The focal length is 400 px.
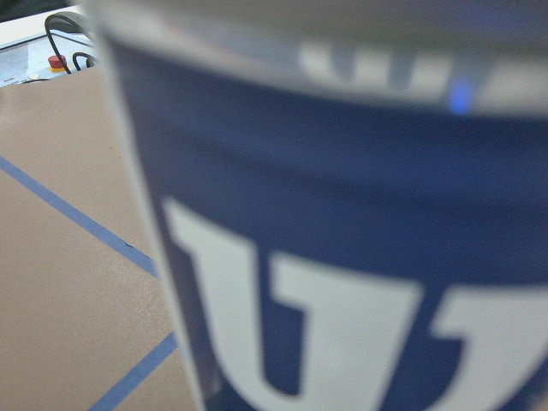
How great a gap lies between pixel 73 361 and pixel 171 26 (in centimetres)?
18.8

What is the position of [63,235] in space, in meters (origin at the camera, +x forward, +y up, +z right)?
(0.301, -0.021, -0.159)

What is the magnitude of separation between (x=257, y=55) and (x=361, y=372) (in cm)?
11.0

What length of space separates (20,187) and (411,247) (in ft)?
1.135

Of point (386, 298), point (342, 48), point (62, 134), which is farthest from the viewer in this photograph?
point (62, 134)

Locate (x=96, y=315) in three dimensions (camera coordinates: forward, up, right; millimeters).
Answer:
(249, -68, -111)

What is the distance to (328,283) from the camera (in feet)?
0.364

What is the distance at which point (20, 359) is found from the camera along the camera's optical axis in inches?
8.88

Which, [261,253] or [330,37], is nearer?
[261,253]

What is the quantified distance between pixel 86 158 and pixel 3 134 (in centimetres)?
10.7

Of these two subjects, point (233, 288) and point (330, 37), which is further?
point (330, 37)

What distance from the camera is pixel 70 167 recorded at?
36.6cm

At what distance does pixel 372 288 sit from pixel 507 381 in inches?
2.39

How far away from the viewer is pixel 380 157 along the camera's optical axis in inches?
4.81

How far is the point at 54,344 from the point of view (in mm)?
233

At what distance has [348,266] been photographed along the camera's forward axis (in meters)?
0.111

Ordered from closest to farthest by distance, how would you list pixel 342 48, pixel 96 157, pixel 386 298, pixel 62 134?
pixel 386 298, pixel 342 48, pixel 96 157, pixel 62 134

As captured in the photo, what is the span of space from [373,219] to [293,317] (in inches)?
1.43

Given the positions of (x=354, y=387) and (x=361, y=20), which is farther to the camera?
(x=361, y=20)

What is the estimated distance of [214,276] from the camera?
4.97 inches

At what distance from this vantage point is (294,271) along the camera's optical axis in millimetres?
113

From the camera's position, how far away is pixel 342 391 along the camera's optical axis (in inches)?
4.61

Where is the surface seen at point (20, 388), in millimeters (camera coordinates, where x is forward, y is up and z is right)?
(213, -98, -137)
